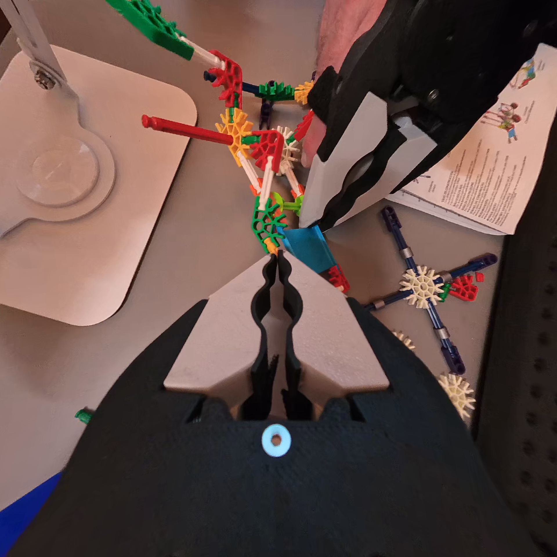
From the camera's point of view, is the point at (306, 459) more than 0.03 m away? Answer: yes
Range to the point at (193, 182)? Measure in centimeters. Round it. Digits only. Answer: 21
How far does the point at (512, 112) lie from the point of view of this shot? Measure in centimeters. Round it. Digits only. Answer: 22
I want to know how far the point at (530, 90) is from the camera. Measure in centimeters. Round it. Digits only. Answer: 22
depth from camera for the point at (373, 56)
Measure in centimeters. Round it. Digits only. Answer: 11
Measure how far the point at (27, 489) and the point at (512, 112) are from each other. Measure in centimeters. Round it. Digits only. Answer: 51
